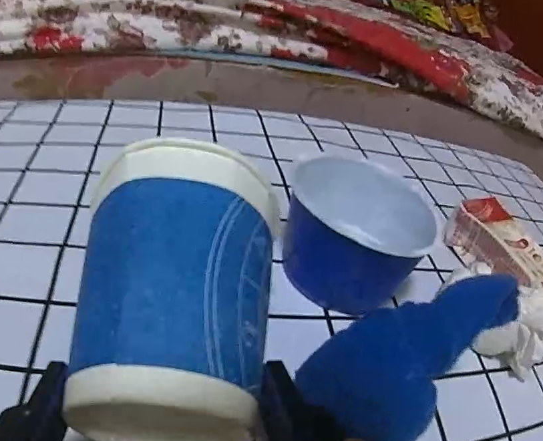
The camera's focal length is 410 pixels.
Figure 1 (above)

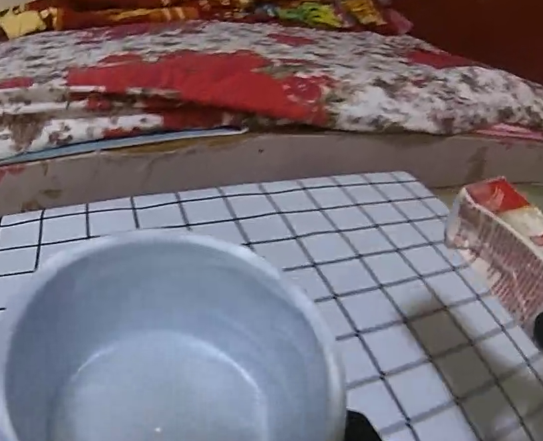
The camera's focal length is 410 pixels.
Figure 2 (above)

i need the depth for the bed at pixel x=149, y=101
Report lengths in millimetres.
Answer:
It's 425 mm away.
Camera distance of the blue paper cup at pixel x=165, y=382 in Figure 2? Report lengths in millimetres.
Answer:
The depth is 112 mm.
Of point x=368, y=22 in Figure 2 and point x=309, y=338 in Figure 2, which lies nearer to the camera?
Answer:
Point x=309, y=338 in Figure 2.
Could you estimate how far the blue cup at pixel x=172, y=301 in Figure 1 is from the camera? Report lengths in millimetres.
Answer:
Maybe 90 mm.
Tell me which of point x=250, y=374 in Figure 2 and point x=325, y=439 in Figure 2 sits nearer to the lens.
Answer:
Looks like point x=325, y=439 in Figure 2.
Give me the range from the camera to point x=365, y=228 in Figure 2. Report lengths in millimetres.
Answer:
About 396 mm from the camera.
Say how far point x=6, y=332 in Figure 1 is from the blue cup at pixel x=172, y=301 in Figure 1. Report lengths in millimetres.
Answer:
Somewhere around 108 mm.
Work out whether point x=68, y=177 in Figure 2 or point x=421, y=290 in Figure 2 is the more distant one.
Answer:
I'd go with point x=68, y=177 in Figure 2.
